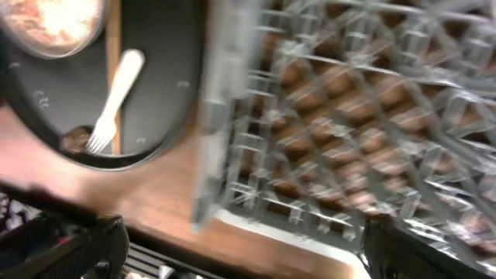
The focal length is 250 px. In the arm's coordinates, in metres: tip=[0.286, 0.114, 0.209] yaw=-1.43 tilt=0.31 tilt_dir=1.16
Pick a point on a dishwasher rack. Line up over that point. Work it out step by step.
Dishwasher rack: pixel (349, 113)
Going straight down, the gripper lands at: (295, 121)
Error right in the image: about 0.058 m
Error up in the image: about 0.013 m
Image right, in the arm's axes = (cos(yaw), sin(yaw)) = (cos(-1.43), sin(-1.43)) = (0.140, -0.990)
Image up, in the arm's axes = (-sin(yaw), cos(yaw)) = (0.990, 0.140)
Move = error right * image right + error up * image up = 0.058 * (0.140, -0.990) + 0.013 * (0.990, 0.140) = (0.021, -0.056) m
Target = tip + move = (0.286, 0.114) + (0.021, -0.056) = (0.307, 0.058) m
Length of the move = sqrt(0.021^2 + (-0.056)^2) = 0.060 m
Already lined up (within 0.02 m)? 0.060 >= 0.02, so no
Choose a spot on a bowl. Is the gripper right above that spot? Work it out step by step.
Bowl: pixel (54, 38)
Going straight down, the gripper lands at: (295, 121)
Error right in the image: about -0.333 m
Error up in the image: about 0.100 m
Image right, in the arm's axes = (cos(yaw), sin(yaw)) = (cos(-1.43), sin(-1.43)) = (0.140, -0.990)
Image up, in the arm's axes = (-sin(yaw), cos(yaw)) = (0.990, 0.140)
Move = error right * image right + error up * image up = -0.333 * (0.140, -0.990) + 0.100 * (0.990, 0.140) = (0.052, 0.344) m
Target = tip + move = (0.286, 0.114) + (0.052, 0.344) = (0.338, 0.458) m
Length of the move = sqrt(0.052^2 + 0.344^2) = 0.348 m
Lined up (within 0.02 m)? 0.348 >= 0.02, so no
